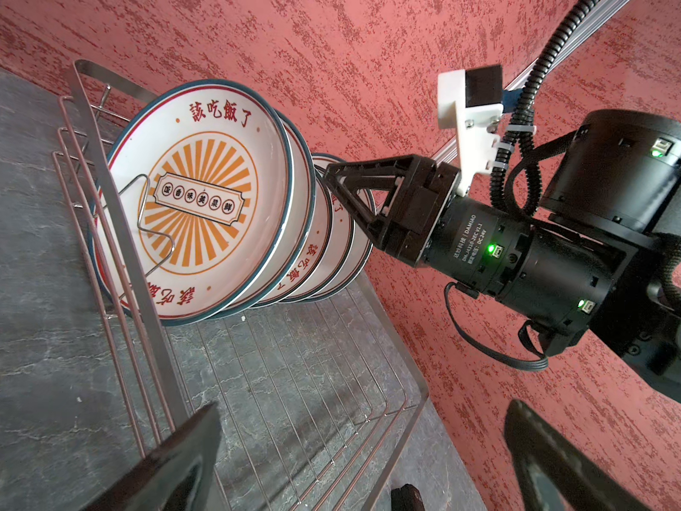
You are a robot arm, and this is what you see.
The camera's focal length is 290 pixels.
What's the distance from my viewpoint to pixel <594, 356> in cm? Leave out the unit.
54.6
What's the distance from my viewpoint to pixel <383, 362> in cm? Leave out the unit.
58.2
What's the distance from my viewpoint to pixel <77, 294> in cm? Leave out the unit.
25.8
